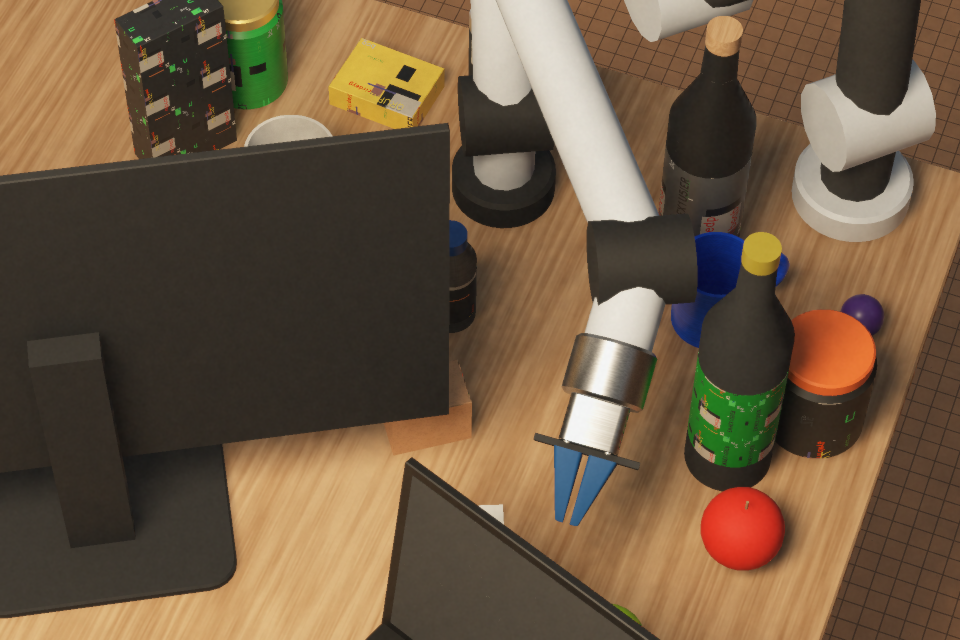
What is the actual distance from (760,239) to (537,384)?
34.9 cm

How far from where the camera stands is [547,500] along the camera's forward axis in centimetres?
222.0

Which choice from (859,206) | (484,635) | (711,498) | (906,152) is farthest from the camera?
(906,152)

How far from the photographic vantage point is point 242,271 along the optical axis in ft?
6.381

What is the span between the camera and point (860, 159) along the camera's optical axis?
2293mm

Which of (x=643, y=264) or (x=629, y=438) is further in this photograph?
(x=629, y=438)

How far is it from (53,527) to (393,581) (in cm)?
31.1

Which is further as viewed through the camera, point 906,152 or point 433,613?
point 906,152

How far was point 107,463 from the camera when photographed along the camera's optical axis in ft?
6.822

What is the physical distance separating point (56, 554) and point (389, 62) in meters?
0.601

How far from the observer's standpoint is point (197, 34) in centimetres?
230.1

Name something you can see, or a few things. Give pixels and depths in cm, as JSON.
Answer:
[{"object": "ball", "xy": [865, 311], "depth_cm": 229.4}]

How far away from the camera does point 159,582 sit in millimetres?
2157

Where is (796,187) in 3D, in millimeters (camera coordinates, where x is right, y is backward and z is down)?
(294, -2388, -123)

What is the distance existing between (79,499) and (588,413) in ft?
1.398

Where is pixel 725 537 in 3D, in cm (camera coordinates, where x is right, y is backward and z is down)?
(20.4, -213.8, 18.1)

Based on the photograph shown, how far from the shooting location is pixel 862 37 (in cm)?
220.9

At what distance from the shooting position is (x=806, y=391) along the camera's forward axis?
7.127ft
